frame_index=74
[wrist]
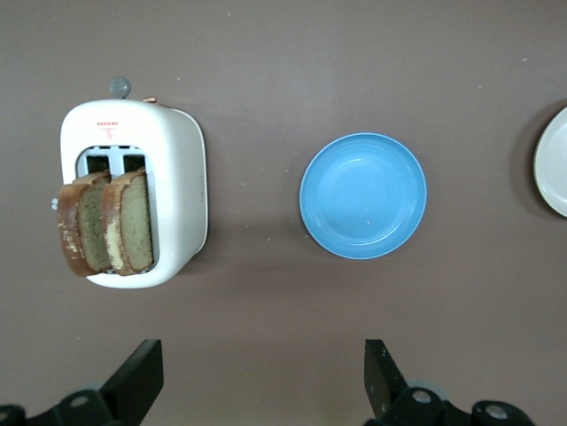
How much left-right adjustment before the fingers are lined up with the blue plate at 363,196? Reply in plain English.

Best guess: 132 millimeters right.

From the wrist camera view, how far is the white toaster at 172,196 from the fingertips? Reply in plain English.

roughly 280 millimeters

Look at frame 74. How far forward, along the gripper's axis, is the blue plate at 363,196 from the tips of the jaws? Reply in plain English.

Around 393 millimeters forward.

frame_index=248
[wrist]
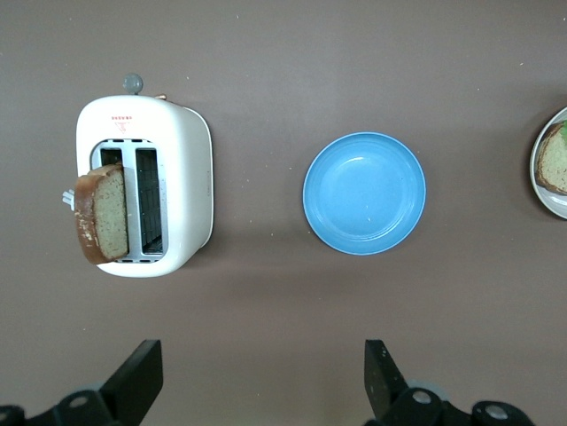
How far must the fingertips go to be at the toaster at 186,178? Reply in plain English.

301 millimeters in a straight line.

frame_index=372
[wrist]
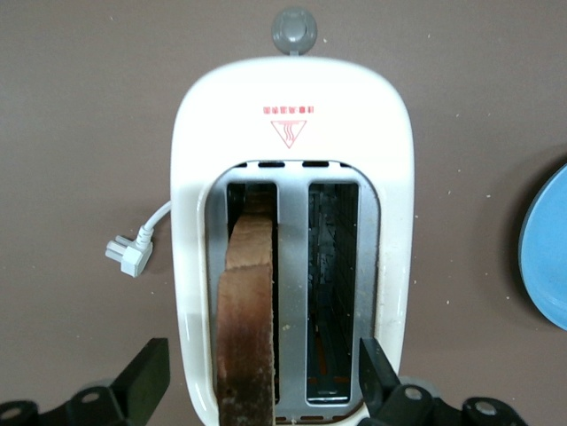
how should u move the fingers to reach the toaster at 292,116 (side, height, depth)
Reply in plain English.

Looks like 13 millimeters right, 110 millimeters up and 7 millimeters forward.

